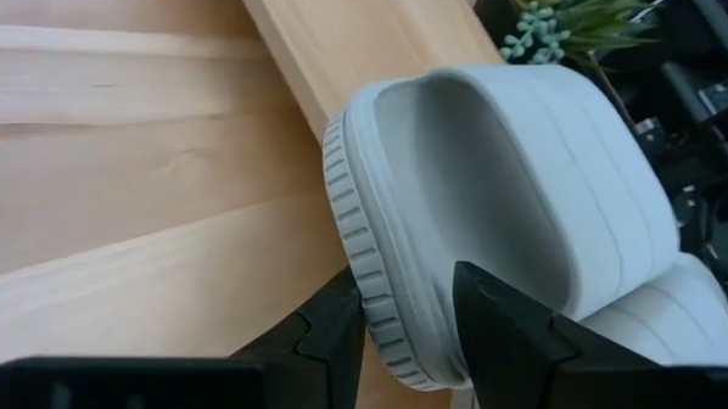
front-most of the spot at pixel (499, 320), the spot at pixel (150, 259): the spot at pixel (499, 320)
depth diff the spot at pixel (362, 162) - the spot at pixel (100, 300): -38 millimetres
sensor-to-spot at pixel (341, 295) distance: 80 millimetres
